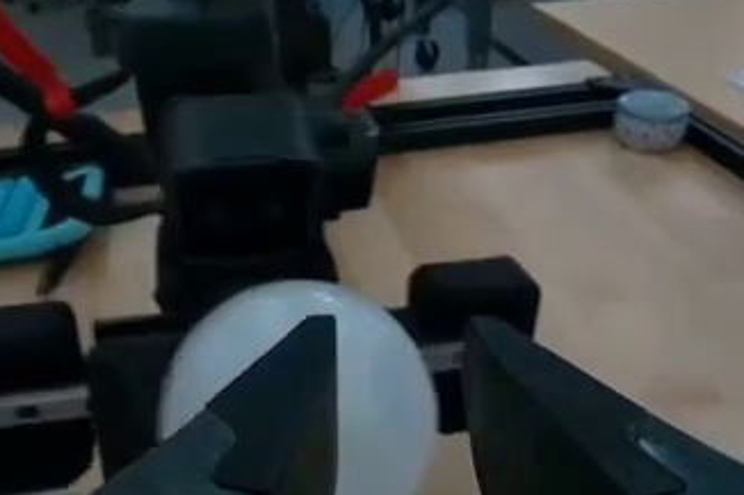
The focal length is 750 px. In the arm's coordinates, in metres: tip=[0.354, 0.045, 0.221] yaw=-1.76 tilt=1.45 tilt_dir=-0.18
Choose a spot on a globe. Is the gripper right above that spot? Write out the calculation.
Globe: at (384, 414)
Spot straight below the gripper: below the image
Gap right in the image ~ -0.004 m
Gap up in the image ~ 0.022 m
Image right, in the arm's axes = (cos(yaw), sin(yaw)) = (cos(-1.76), sin(-1.76)) = (-0.188, -0.982)
Image up, in the arm's axes = (-sin(yaw), cos(yaw)) = (0.982, -0.188)
Move = gap right * image right + gap up * image up = -0.004 * (-0.188, -0.982) + 0.022 * (0.982, -0.188) = (0.022, 0.000) m
Goal = tip + move = (0.354, 0.045) + (0.022, 0.000) = (0.376, 0.045) m
Length of the move = sqrt(0.022**2 + 0.000**2) = 0.022 m
Lined up (within 0.02 m)? 0.022 >= 0.02, so no
